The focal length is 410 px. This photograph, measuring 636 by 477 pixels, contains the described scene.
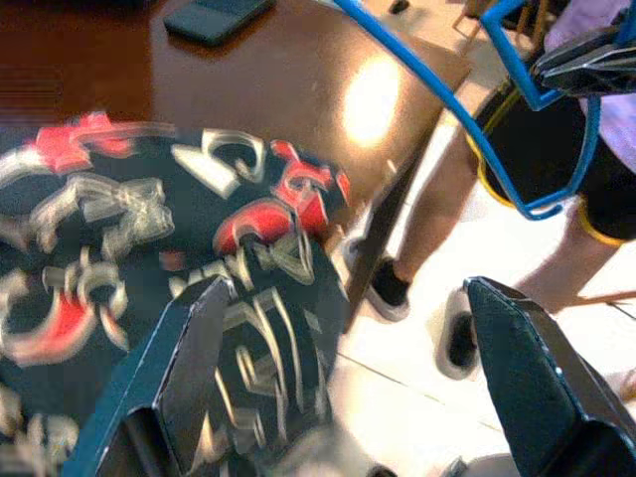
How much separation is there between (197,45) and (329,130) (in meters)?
0.196

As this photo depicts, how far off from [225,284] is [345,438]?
2.694ft

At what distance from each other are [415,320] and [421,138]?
2.207 feet

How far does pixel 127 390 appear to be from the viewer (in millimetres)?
70

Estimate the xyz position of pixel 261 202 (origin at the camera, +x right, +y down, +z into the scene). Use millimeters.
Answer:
(-39, -23, 267)

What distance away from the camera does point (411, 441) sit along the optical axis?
0.842 m

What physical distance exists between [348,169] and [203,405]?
292 millimetres

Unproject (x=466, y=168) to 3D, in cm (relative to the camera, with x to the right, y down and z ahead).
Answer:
(27.3, -12.9, 76.7)

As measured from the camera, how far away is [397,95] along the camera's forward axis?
17.44 inches

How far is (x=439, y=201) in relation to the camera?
83.1 centimetres

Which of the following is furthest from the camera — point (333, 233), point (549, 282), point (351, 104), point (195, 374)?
point (549, 282)

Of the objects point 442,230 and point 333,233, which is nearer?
point 333,233

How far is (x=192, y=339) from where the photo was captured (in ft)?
0.277

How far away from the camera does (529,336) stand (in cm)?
8.3

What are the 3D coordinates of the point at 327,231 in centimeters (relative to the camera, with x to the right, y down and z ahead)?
(0.4, -0.4, 29.7)

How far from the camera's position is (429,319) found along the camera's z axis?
3.312 ft

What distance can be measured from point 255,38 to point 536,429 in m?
0.498

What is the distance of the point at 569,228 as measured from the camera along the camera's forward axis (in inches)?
28.77

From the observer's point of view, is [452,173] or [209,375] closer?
[209,375]

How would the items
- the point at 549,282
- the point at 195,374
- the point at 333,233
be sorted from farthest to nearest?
the point at 549,282 → the point at 333,233 → the point at 195,374

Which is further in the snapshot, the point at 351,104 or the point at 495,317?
the point at 351,104

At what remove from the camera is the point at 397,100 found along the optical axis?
0.437m
